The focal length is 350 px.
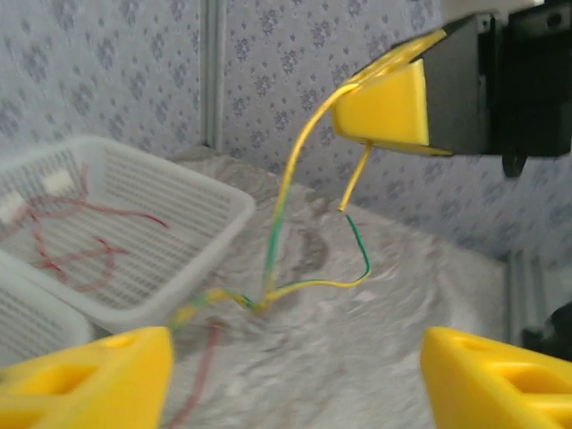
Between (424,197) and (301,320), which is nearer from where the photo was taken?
(301,320)

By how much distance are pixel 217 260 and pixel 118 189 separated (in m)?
0.229

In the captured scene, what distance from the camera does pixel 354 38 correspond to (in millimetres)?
647

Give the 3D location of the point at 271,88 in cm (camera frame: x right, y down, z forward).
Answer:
(-4.2, -27.9, 77.4)

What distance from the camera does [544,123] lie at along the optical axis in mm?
152

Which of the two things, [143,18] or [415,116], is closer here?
[415,116]

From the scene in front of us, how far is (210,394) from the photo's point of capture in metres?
0.380

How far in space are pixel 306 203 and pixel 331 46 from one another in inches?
12.13

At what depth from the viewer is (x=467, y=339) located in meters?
0.081

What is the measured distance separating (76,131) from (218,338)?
423 mm

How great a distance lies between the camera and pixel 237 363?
415mm

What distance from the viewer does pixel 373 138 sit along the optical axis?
0.505 ft

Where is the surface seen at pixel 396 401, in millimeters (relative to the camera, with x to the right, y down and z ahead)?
(123, 217, 404)

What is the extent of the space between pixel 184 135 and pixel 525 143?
0.777 metres

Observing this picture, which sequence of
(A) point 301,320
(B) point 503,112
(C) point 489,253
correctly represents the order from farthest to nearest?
1. (C) point 489,253
2. (A) point 301,320
3. (B) point 503,112

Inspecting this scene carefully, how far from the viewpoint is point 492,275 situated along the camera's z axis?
61.2cm

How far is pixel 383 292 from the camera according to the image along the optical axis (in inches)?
21.33

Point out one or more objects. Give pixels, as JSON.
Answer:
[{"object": "cable", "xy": [280, 204]}]
